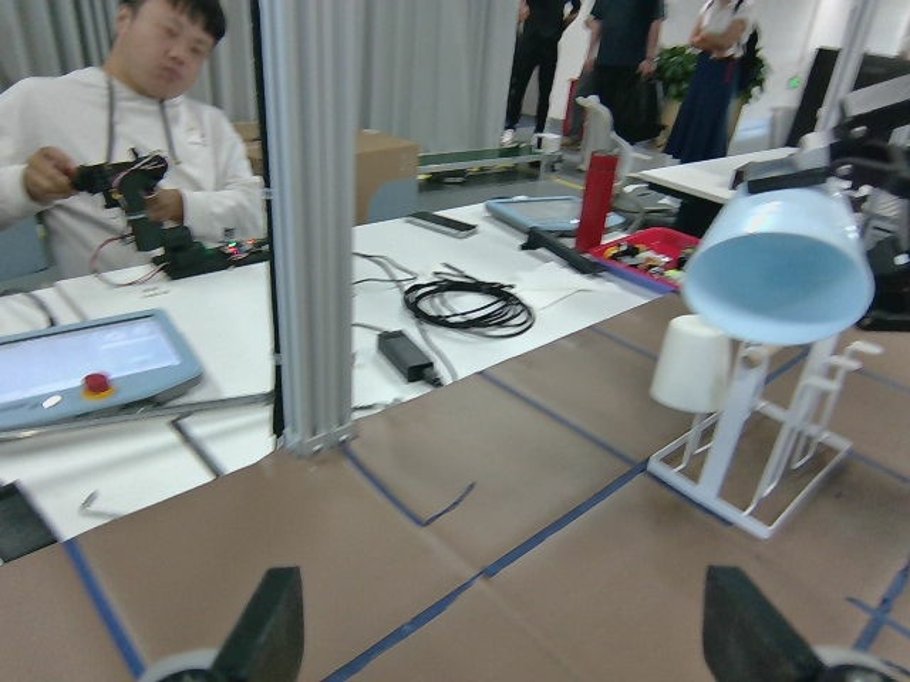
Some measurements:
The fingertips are 12 inches off the tabletop.
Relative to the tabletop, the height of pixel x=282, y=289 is 7 inches.
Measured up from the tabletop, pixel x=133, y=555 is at 0 inches.
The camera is 17 inches above the tabletop.
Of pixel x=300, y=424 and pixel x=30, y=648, pixel x=30, y=648 is lower.
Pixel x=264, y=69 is 14 inches above the tabletop.
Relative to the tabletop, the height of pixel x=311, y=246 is 8 inches.
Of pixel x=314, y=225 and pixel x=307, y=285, pixel x=307, y=285 is lower.
